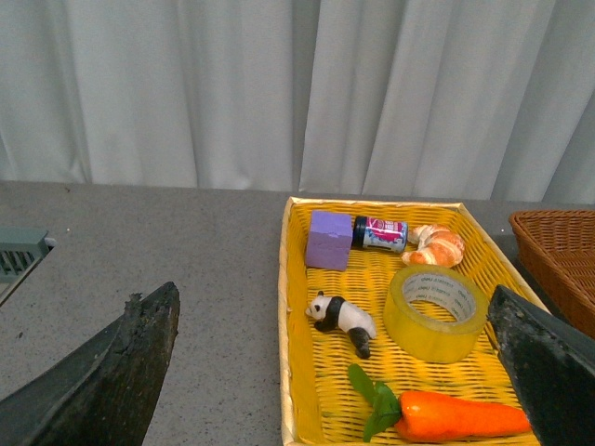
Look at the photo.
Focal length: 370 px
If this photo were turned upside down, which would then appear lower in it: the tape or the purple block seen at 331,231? The purple block.
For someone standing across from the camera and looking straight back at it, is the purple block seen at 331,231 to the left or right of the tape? Right.
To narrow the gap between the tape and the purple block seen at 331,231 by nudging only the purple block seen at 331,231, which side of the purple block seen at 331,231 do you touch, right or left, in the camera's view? Left.
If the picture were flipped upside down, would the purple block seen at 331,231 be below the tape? Yes.
